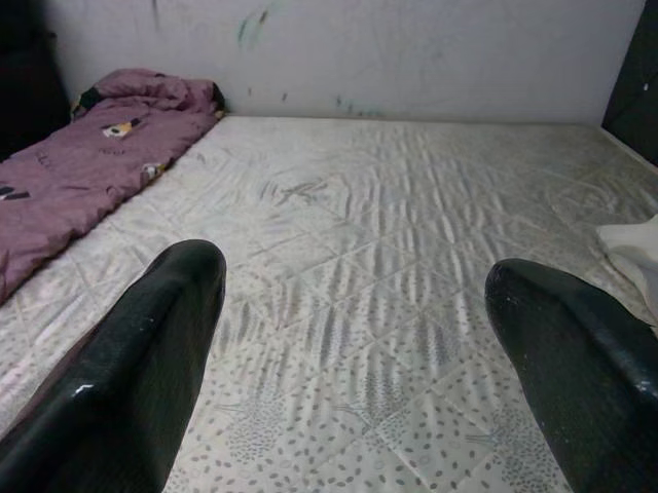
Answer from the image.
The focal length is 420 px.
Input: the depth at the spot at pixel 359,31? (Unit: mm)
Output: Roughly 1273 mm.
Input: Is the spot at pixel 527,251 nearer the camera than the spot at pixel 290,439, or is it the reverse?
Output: The spot at pixel 290,439.
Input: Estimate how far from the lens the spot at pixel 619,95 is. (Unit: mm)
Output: Roughly 1210 mm.
